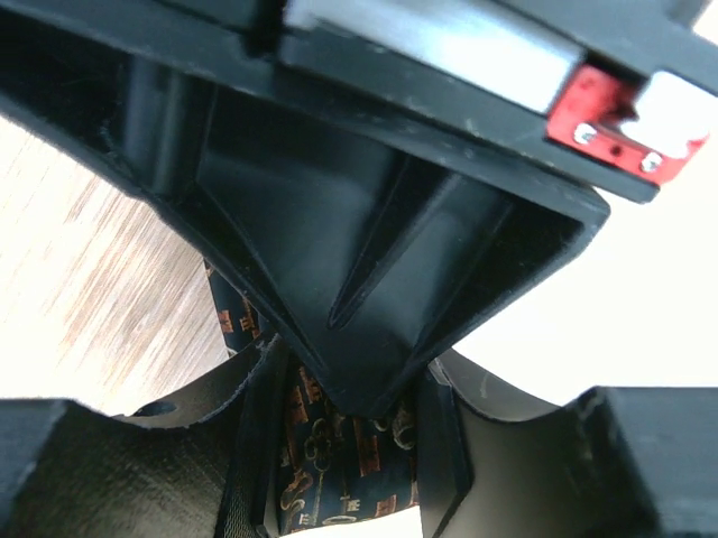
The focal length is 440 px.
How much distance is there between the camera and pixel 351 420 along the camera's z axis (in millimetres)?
115

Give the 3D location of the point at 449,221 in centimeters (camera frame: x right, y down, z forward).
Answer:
(1.6, -0.9, 7.7)

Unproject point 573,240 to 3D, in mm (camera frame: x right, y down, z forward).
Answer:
(30, -4, 63)

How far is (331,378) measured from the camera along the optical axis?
9.8 cm

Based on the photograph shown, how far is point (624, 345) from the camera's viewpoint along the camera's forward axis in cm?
16.8

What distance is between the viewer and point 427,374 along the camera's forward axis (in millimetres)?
93

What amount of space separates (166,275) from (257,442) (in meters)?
0.09

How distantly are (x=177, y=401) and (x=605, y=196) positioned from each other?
0.15 meters

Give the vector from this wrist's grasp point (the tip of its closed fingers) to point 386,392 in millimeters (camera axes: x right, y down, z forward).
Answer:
(9, 10, -47)

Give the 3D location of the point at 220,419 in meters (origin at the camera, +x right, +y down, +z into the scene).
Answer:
(-0.020, 0.021, 0.063)

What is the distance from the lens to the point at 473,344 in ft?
0.53

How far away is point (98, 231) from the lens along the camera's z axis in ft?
0.47

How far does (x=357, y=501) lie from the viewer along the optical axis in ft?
0.37

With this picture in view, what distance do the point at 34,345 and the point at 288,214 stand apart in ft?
0.42

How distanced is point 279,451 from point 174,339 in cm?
6.8

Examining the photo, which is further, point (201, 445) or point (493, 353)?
point (493, 353)

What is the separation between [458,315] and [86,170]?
0.413 ft

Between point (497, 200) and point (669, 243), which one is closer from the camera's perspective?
point (497, 200)

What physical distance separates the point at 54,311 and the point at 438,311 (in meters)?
0.13

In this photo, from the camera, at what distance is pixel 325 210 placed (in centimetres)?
7.5

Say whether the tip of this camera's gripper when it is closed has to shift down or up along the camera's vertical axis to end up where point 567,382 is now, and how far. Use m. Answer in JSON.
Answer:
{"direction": "down", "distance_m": 0.025}

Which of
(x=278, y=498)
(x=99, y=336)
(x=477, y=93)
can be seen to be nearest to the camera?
(x=477, y=93)

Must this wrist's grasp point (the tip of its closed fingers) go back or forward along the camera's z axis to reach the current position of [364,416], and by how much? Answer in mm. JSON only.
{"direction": "back", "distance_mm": 43}

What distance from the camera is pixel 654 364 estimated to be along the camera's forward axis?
0.17 metres

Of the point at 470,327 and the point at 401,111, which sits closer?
the point at 401,111

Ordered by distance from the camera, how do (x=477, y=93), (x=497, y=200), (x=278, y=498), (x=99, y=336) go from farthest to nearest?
(x=99, y=336) > (x=278, y=498) > (x=497, y=200) > (x=477, y=93)

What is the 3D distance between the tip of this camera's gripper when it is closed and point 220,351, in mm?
47
